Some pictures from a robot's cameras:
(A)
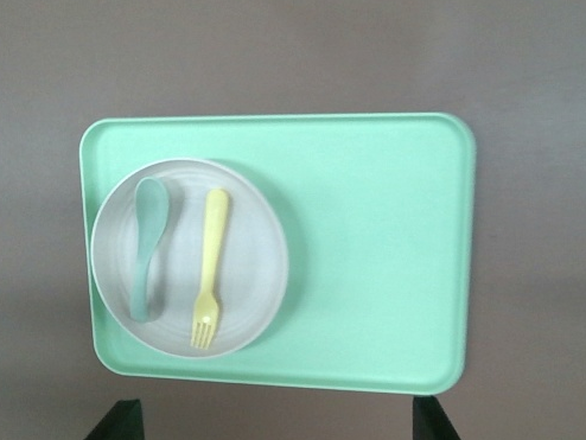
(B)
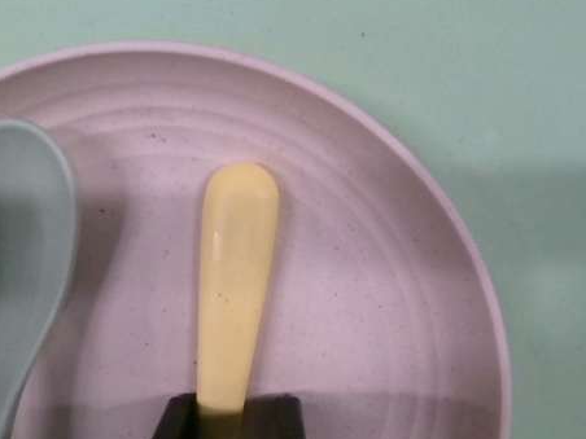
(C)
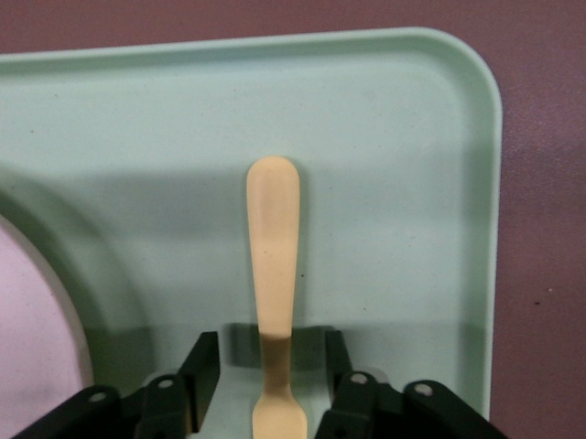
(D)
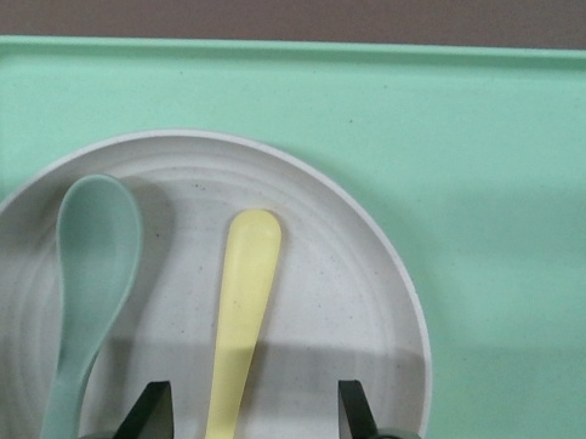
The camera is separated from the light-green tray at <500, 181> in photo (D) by 20 centimeters.
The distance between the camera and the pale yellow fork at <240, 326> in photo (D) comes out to 20 centimeters.
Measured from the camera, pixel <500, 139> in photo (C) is 13 centimeters away.
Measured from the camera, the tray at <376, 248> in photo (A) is 43 centimeters away.
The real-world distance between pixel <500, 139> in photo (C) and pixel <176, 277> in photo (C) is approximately 14 centimeters.
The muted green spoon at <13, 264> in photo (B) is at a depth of 14 centimeters.
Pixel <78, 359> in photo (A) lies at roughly 51 centimeters from the camera.
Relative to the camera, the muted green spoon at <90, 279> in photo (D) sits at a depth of 19 centimeters.
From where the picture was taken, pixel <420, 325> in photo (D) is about 18 centimeters away.
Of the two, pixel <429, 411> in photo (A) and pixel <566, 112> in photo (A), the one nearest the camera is pixel <429, 411> in photo (A).
